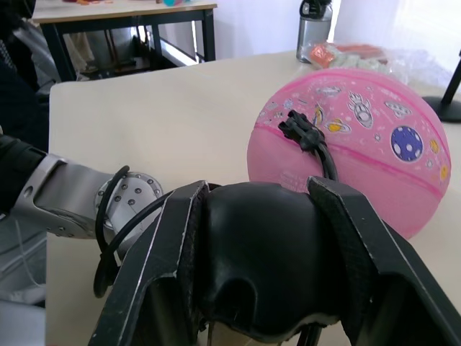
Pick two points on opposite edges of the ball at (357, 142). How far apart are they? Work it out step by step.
True size ~ 17.1 cm
Edges: (263, 107), (450, 177)
Size in pixels = sqrt((450 - 263)**2 + (177 - 107)**2) = 200 px
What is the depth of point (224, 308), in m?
0.063
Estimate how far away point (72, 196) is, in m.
0.230
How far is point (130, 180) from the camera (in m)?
0.249
